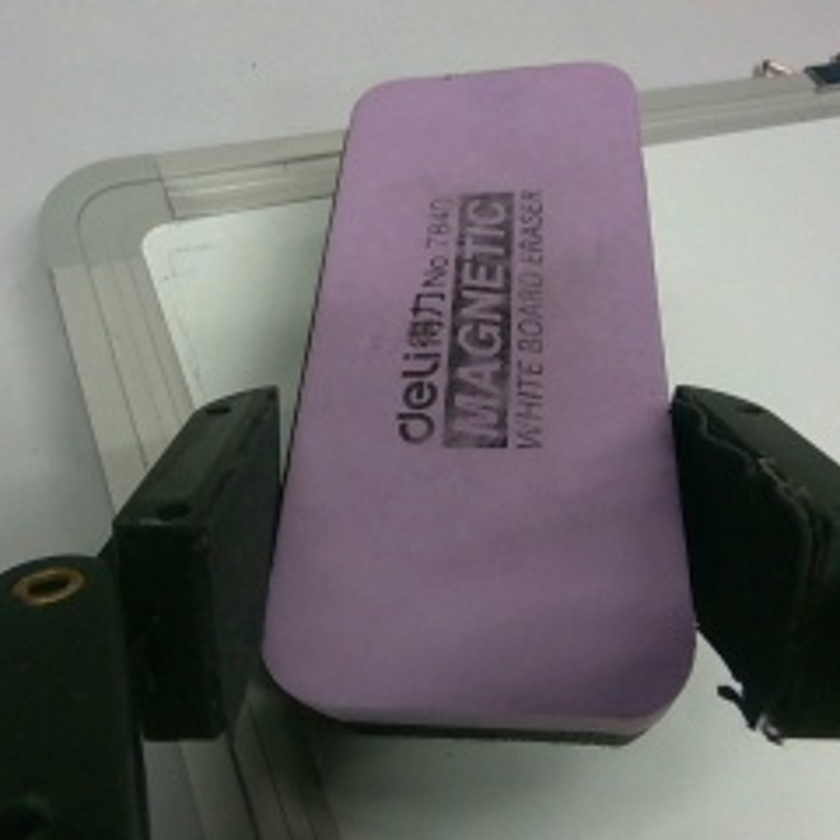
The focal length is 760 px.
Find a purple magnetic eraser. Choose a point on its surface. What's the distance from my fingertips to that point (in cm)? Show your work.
Where the fingertips would meet: pixel (467, 471), depth ≈ 11.4 cm
Purple magnetic eraser: pixel (481, 593), depth ≈ 8.6 cm
Ahead = object depth - fingertip depth = 8.6 - 11.4 = -2.8 cm
Right of the fingertips ≈ -0.1 cm
Down from the fingertips ≈ 1.2 cm
Straight-line distance = √(ahead² + right² + down²) = √((-2.8)² + (-0.1)² + 1.2²) = 3.0 cm
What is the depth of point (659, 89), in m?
0.219
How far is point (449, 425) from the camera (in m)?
0.097
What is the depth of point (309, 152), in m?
0.167
